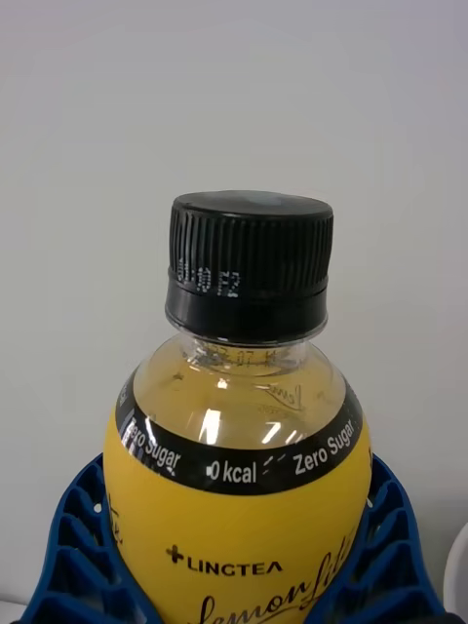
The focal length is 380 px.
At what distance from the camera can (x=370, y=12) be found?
0.196 metres

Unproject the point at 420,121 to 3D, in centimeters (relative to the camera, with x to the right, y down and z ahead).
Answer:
(10.3, -10.5, 20.7)

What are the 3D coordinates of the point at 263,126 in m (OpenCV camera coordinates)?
(0.019, -0.114, 0.233)

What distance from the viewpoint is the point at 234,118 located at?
236 mm

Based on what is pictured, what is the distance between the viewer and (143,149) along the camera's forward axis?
0.858ft

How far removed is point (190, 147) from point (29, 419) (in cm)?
32.7

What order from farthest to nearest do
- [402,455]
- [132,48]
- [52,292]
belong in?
[52,292] > [402,455] > [132,48]

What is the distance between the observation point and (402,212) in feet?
0.743

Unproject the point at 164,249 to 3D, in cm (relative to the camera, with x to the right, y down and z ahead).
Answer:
(-5.1, -4.7, 28.4)

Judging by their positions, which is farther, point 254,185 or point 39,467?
point 39,467

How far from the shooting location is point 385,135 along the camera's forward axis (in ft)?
0.703

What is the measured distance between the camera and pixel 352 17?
0.651 feet

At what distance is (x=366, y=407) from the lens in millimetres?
284

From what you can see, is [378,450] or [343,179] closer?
[343,179]

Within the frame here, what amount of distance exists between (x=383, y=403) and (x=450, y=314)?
80mm

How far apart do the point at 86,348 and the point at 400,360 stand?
259 mm

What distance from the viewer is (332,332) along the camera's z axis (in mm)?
270

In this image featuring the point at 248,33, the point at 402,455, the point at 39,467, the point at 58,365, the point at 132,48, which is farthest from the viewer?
the point at 39,467

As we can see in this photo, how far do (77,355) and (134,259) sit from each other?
0.376ft

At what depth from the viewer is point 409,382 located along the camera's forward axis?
26.6cm

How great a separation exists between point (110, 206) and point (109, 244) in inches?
1.16

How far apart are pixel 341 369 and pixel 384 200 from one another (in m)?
0.120
